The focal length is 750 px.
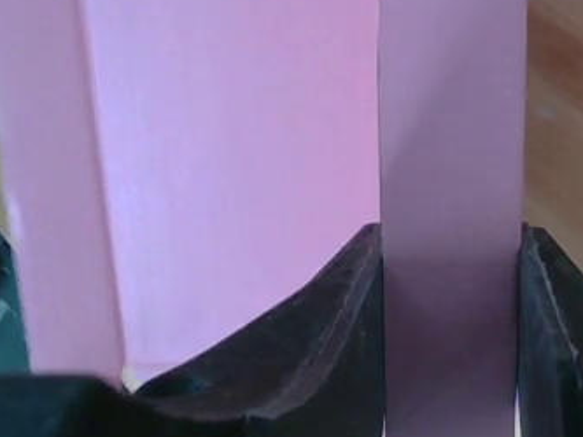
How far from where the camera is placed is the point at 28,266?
20.8 centimetres

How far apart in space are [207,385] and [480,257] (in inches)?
2.39

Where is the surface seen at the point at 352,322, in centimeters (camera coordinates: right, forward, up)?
(0.8, 9.7, -1.3)

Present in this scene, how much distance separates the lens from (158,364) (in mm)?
214

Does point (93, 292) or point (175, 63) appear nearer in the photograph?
point (175, 63)

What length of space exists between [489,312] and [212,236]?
9.0 cm

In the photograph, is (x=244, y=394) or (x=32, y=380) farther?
(x=244, y=394)

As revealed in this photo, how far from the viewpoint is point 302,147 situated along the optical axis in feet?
0.606

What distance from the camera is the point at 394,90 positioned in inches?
4.54

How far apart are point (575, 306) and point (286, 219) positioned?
0.106 metres

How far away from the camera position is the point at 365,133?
180mm

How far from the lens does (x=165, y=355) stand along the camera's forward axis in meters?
0.212

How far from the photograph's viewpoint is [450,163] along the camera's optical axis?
0.386ft

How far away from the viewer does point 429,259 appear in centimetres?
12.3

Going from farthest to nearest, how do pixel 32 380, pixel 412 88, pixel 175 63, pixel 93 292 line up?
pixel 93 292, pixel 175 63, pixel 412 88, pixel 32 380

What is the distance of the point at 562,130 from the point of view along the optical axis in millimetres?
194

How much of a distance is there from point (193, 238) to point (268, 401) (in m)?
0.131

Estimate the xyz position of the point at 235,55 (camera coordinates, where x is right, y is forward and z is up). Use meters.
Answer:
(-0.012, 0.180, 0.038)

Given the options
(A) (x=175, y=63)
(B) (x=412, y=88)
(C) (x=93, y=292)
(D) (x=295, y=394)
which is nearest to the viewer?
(D) (x=295, y=394)

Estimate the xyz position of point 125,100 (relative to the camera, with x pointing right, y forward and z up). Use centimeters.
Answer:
(-3.8, 18.8, 2.8)

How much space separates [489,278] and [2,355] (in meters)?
0.408

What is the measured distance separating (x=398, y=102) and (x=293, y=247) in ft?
0.276

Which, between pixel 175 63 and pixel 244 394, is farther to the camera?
pixel 175 63
